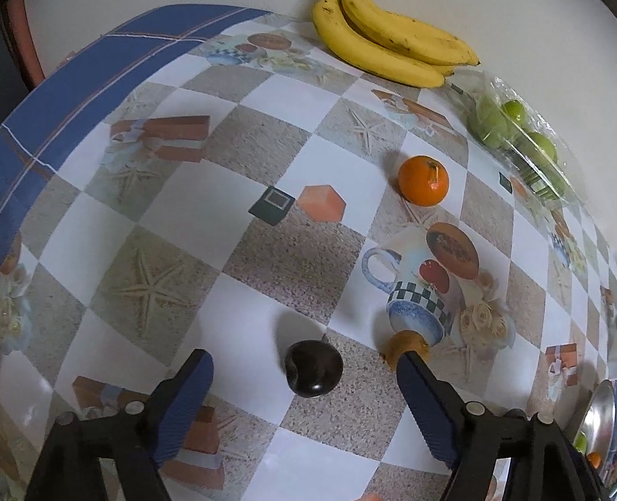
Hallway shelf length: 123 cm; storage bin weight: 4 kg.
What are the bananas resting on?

The table with the checkered tablecloth

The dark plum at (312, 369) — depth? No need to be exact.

Approx. 5 in

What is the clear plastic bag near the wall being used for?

Holding green fruit

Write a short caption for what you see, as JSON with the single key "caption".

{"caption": "A robot gripper over a table with a checkered, patterned tablecloth and several pieces of fruit"}

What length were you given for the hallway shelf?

123 cm

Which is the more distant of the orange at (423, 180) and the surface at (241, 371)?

The orange at (423, 180)

